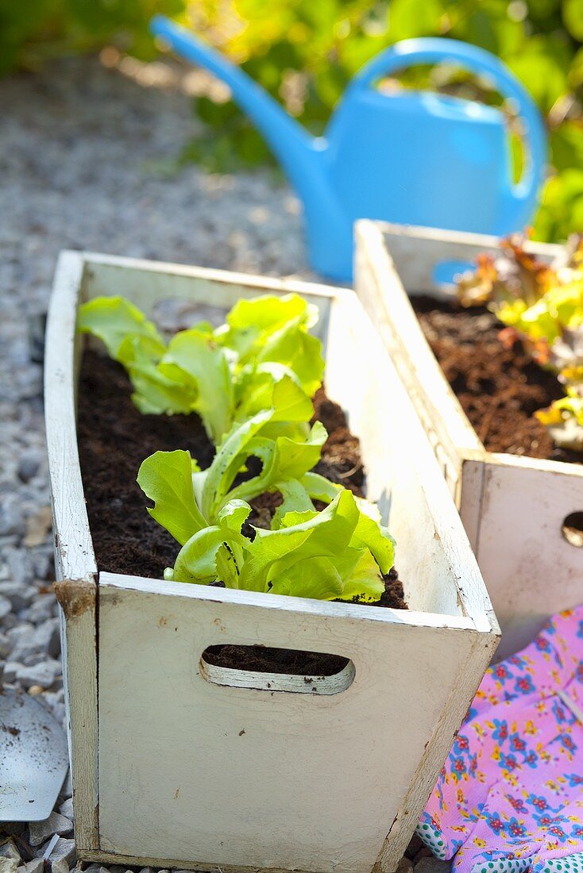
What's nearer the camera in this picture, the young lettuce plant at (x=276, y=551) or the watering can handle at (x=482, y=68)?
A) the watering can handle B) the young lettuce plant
B
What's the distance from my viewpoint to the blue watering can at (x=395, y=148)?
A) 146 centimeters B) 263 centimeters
A
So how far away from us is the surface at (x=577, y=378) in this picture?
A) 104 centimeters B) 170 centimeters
A
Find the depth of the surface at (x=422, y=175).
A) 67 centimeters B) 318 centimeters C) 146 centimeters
C
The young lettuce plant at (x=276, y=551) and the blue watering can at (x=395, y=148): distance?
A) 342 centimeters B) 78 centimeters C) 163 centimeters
B
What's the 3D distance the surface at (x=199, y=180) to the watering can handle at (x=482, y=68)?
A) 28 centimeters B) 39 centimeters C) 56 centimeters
C
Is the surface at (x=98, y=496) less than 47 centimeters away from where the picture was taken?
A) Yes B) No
B
